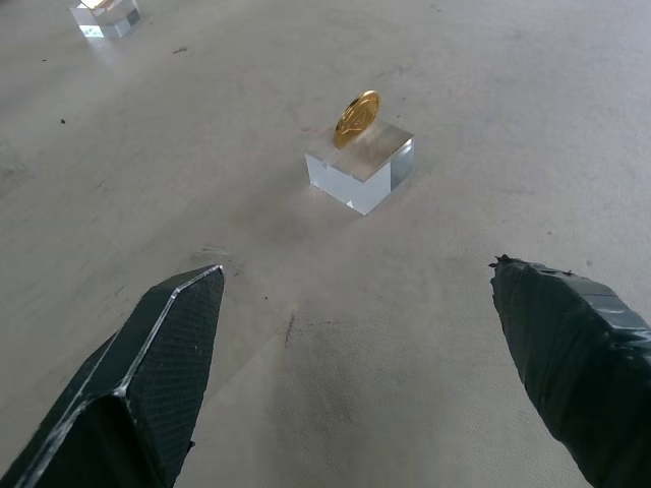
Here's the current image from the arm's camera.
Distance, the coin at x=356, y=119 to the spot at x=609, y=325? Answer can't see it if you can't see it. 106 millimetres.
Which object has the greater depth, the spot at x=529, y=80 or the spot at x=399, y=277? The spot at x=529, y=80.
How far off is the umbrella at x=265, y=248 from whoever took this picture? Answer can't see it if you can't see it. can't see it
